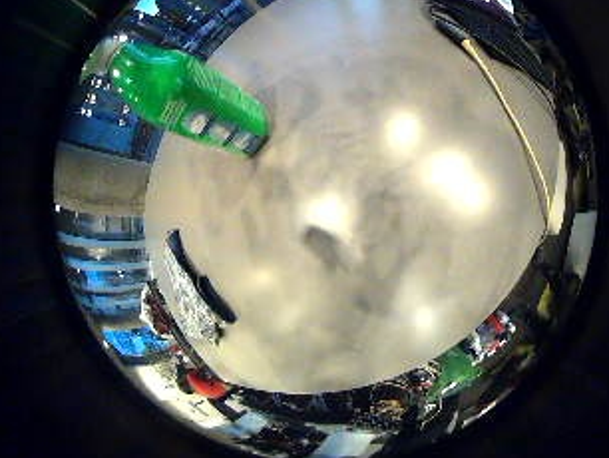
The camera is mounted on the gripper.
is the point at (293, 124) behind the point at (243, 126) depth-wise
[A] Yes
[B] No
A
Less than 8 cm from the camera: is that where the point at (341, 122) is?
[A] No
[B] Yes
A
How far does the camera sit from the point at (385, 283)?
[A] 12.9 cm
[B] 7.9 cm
A
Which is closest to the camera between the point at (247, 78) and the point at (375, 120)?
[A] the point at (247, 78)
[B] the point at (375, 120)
B
